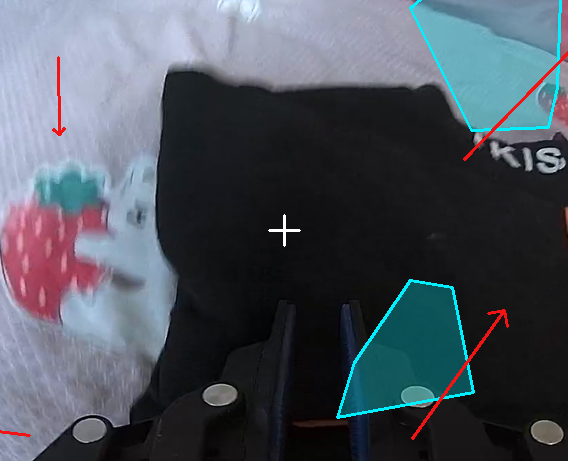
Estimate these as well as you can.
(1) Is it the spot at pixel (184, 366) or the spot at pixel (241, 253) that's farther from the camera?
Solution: the spot at pixel (241, 253)
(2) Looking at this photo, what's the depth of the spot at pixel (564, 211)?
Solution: 0.222 m
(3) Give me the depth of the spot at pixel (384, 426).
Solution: 0.070 m
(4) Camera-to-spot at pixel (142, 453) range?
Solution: 0.068 m
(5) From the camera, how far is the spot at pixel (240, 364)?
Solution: 0.092 m
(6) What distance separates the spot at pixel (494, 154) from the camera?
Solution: 0.241 m
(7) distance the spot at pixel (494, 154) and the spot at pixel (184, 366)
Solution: 0.223 m
